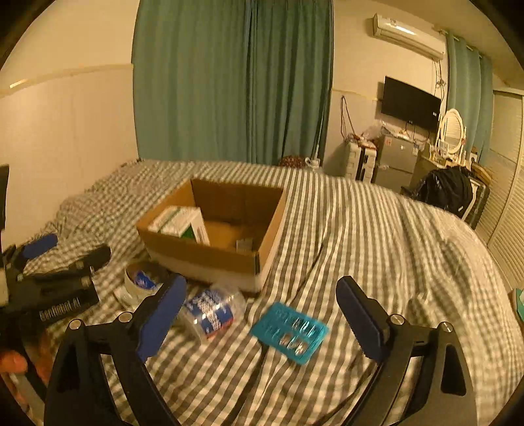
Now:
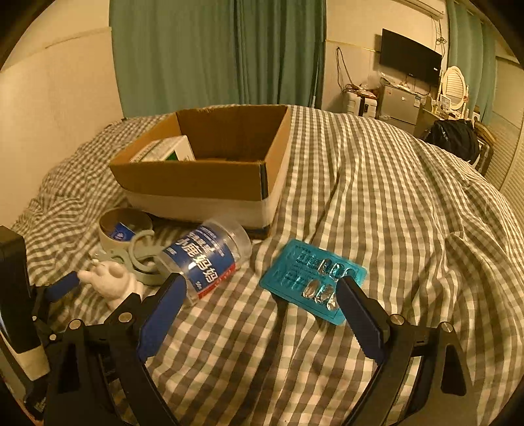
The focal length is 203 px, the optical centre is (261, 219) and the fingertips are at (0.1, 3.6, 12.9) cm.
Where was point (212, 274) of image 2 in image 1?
[217, 324]
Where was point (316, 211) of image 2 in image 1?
[298, 279]
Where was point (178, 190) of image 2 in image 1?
[194, 260]
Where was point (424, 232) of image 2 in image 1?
[386, 298]
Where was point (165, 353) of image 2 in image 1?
[179, 373]
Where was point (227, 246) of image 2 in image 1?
[228, 305]
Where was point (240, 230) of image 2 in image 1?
[238, 294]
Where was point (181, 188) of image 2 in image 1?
[196, 259]
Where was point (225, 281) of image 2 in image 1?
[225, 329]
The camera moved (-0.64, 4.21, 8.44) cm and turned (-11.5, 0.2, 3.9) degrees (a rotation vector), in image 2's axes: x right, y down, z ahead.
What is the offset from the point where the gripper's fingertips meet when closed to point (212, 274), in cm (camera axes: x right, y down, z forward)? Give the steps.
In image 1: (217, 324)
Lens distortion: too large to triangulate
Estimated depth: about 17.8 cm
Right of the camera: about -4.5 cm
Down from the camera: about 5.0 cm
Offset = (right, down, depth) - fingertips = (-4.5, 5.0, 17.8) - (0.1, 3.6, 12.9) = (-4.6, 1.4, 4.9) cm
Would the fingertips close on that exact spot? no
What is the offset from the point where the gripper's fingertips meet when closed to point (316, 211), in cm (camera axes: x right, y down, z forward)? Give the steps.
In image 1: (298, 279)
Lens distortion: too large to triangulate
Estimated depth: about 27.5 cm
Right of the camera: about 7.6 cm
Down from the camera: about -1.1 cm
Offset = (right, down, depth) - fingertips = (7.6, -1.1, 27.5) - (0.1, 3.6, 12.9) = (7.5, -4.7, 14.6) cm
Would the fingertips close on that exact spot? no
